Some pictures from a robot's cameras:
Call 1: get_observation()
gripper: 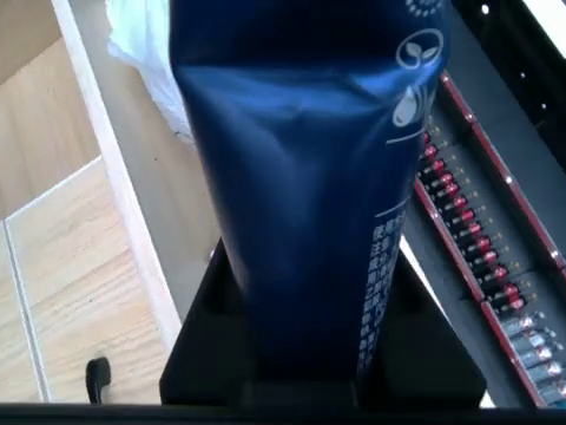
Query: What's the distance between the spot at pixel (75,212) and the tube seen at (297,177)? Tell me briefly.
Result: Straight line: 351 mm.
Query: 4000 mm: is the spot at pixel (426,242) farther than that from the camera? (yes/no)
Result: No.
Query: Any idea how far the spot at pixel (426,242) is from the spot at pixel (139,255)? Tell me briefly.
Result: Just about 1861 mm.
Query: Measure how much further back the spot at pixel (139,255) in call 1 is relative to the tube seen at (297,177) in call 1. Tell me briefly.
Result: Estimated 266 mm.
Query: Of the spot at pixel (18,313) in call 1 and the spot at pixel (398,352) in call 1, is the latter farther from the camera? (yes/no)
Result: No.
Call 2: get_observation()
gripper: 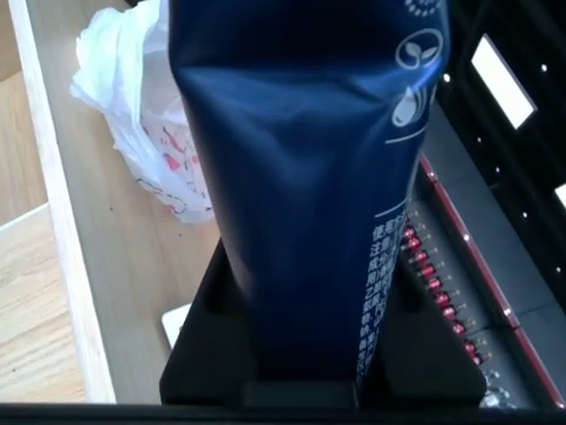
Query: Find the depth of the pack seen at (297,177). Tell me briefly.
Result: Close to 49 mm.
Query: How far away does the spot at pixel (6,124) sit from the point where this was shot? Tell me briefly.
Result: It's 960 mm away.
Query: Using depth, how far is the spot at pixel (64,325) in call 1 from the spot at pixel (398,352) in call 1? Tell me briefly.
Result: ~348 mm
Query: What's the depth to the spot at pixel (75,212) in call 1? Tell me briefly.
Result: 344 mm, roughly.
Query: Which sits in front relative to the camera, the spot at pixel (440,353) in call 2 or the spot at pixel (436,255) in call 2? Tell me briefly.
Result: That's the spot at pixel (440,353) in call 2.
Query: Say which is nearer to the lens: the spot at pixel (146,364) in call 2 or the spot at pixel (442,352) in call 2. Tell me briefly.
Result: the spot at pixel (442,352) in call 2
